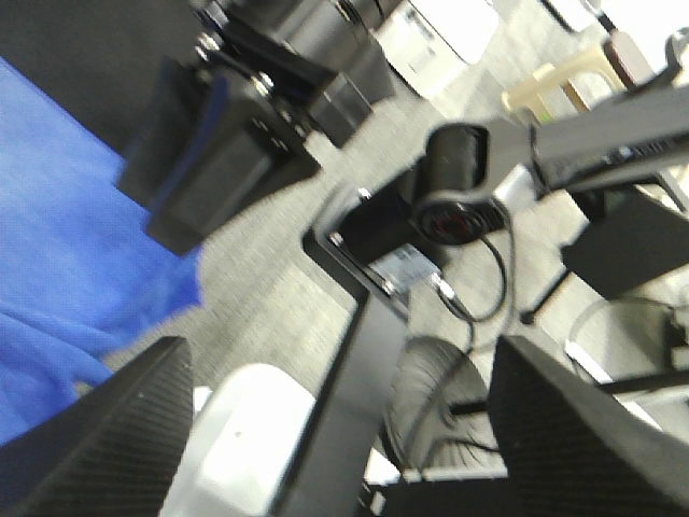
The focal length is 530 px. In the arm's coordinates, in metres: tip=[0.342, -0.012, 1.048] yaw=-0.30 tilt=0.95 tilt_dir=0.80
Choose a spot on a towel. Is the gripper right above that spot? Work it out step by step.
Towel: at (54, 248)
Going straight down, the gripper lands at: (74, 454)
Gap right in the picture ≈ -0.044 m
Gap up in the picture ≈ 0.143 m
Picture right, in the arm's axes = (cos(yaw), sin(yaw)) = (cos(-0.30), sin(-0.30)) = (0.955, -0.296)
Picture up, in the arm's axes = (-sin(yaw), cos(yaw)) = (0.296, 0.955)
Move = gap right × picture right + gap up × picture up = -0.044 × (0.955, -0.296) + 0.143 × (0.296, 0.955) = (0.000, 0.150) m
Target = tip + move = (0.342, -0.012) + (0.000, 0.150) = (0.342, 0.138) m
Distance to move = √(0.000² + 0.150²) = 0.150 m
Lined up (within 0.02 m)? 0.150 ≥ 0.02, so no
